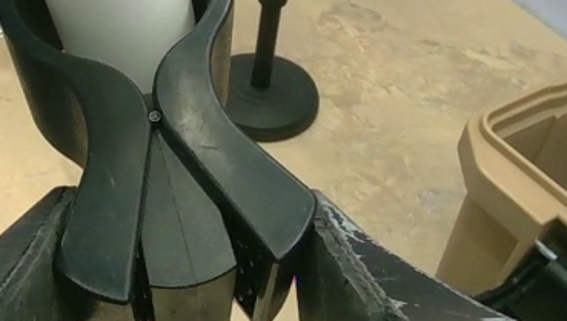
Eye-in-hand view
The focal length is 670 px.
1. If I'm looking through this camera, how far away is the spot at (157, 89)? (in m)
0.130
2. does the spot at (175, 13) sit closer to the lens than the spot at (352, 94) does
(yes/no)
Yes.
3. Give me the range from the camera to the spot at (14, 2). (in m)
0.137
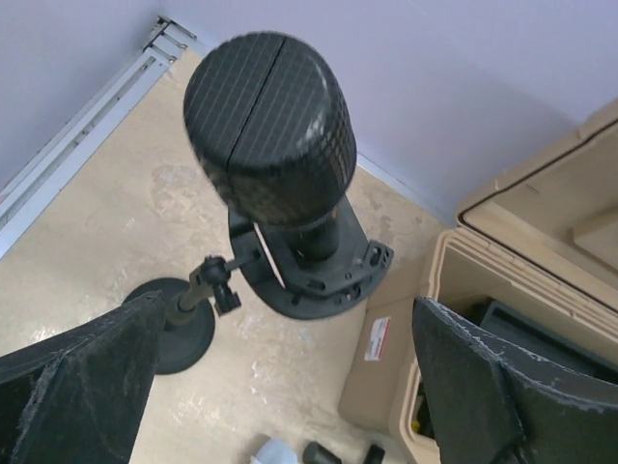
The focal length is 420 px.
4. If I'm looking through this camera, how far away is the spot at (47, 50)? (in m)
0.427
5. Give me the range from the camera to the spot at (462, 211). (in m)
0.448
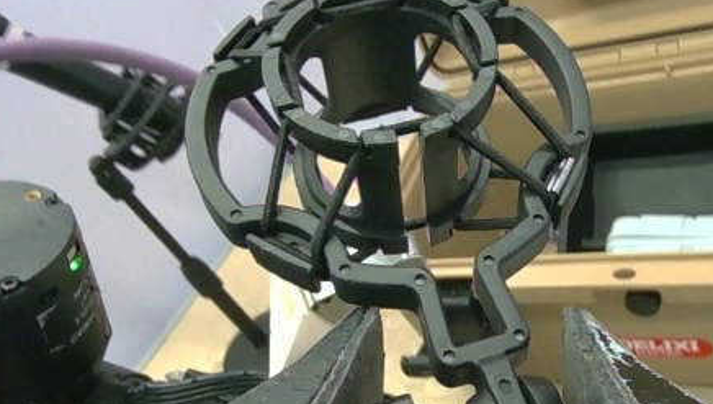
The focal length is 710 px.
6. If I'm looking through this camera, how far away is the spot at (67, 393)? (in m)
0.242
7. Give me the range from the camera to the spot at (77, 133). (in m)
0.910
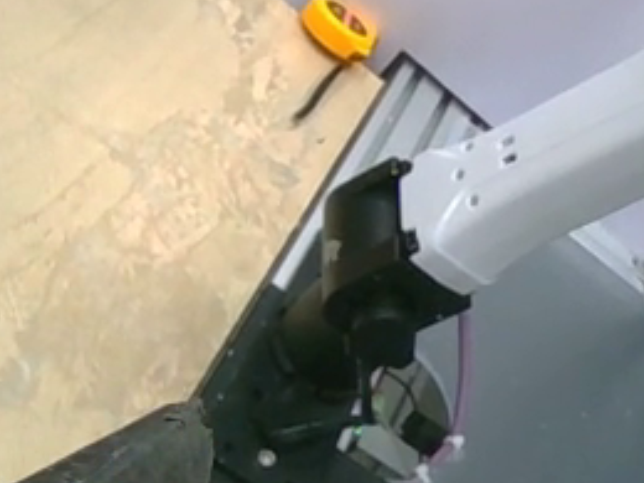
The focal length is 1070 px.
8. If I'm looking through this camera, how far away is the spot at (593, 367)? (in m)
0.786
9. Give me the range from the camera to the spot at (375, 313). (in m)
0.551
